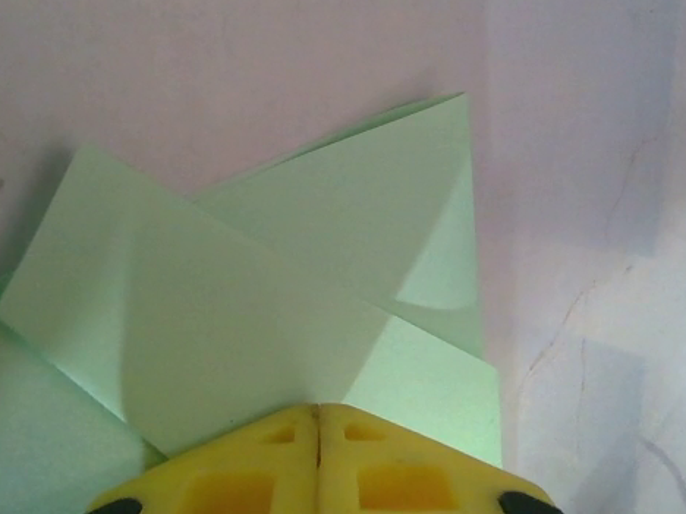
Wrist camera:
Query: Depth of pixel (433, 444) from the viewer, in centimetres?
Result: 7.8
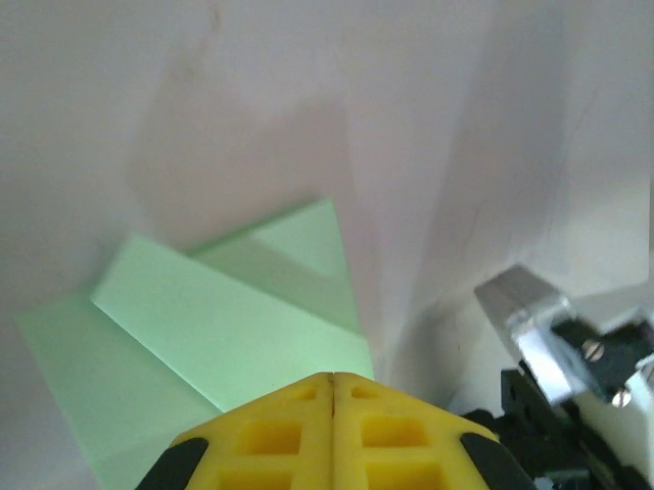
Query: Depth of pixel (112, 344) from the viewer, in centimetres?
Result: 10.6
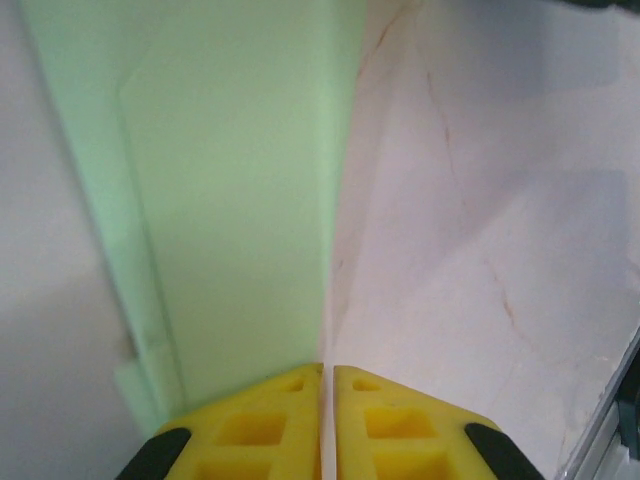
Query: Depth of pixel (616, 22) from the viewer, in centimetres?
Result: 17.6
